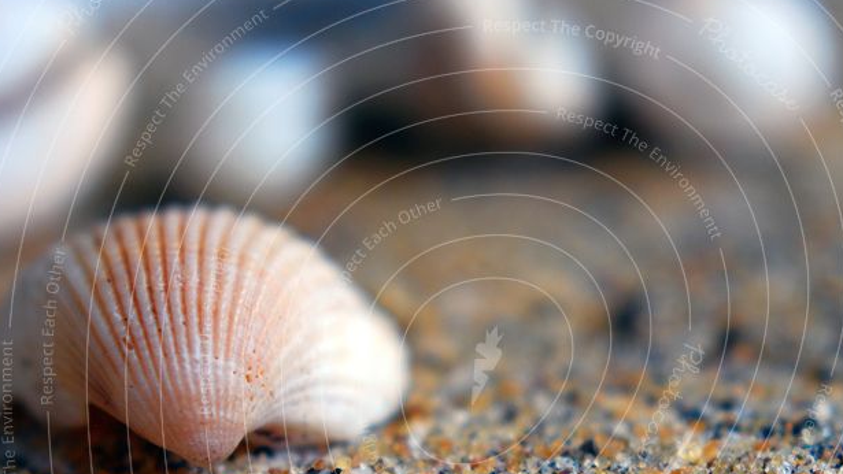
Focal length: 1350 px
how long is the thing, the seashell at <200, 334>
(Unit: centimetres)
2.7

